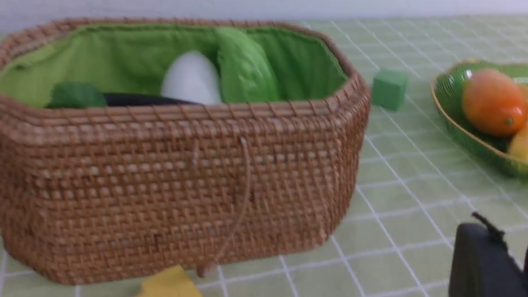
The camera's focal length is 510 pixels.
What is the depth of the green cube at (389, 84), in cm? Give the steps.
Actual size: about 4.6 cm
Endpoints: (385, 107), (392, 70)
Size in pixels = sqrt((392 - 385)^2 + (107 - 70)^2) = 38 px
Distance = focal length * actual size / size in pixels = 510 * 4.6 / 38 = 61.7 cm
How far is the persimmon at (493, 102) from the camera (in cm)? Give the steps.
Actual size: about 8.0 cm
Endpoints: (466, 82), (523, 125)
Size in pixels = sqrt((523 - 466)^2 + (125 - 82)^2) = 71 px
Distance = focal length * actual size / size in pixels = 510 * 8.0 / 71 = 57.5 cm
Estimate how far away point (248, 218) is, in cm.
35.9
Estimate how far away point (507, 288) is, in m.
0.085
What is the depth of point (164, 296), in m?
0.310
